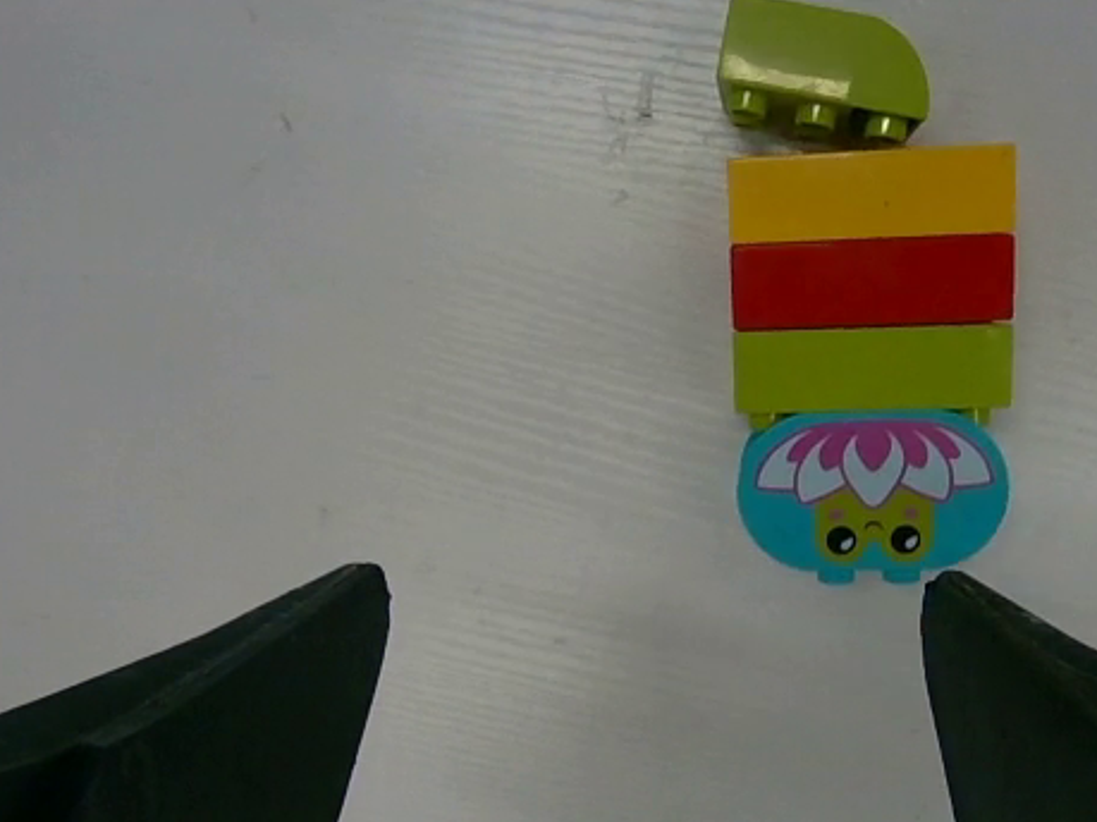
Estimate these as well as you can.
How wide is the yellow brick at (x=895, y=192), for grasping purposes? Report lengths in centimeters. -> Around 1.9 centimeters, I'd say.
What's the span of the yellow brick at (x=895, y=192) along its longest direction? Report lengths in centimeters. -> Roughly 6.3 centimeters.
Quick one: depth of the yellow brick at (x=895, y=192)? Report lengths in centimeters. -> Depth: 20.5 centimeters.
